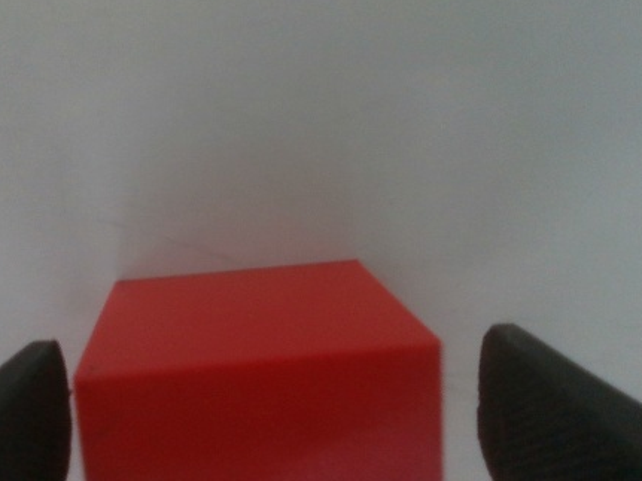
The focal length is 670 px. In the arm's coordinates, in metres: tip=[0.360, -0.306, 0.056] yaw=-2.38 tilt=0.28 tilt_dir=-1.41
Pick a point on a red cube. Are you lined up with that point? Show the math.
Red cube: at (258, 377)
Going straight down, the gripper lands at: (281, 389)
Offset right in the image ≈ -0.007 m
Offset up in the image ≈ 0.010 m
Image right, in the arm's axes = (cos(yaw), sin(yaw)) = (cos(-2.38), sin(-2.38)) = (-0.724, -0.690)
Image up, in the arm's axes = (-sin(yaw), cos(yaw)) = (0.690, -0.724)
Move = offset right × image right + offset up × image up = -0.007 × (-0.724, -0.690) + 0.010 × (0.690, -0.724) = (0.012, -0.002) m
New position = tip + move = (0.360, -0.306) + (0.012, -0.002) = (0.372, -0.308) m
Distance to move = √(0.012² + (-0.002)²) = 0.012 m
Lined up (within 0.02 m)? 0.012 < 0.02, so yes
